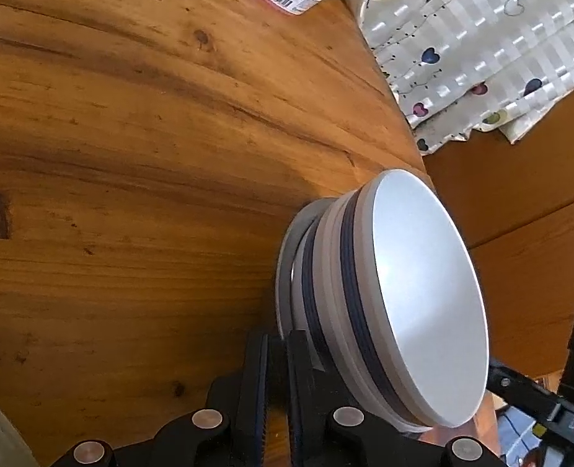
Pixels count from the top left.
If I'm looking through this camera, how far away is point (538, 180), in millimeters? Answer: 857
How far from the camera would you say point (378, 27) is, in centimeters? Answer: 67.3
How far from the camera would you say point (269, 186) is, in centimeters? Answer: 22.3
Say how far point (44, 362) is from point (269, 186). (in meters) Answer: 0.156
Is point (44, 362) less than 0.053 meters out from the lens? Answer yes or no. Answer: No.
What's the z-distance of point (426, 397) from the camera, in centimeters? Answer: 11.5
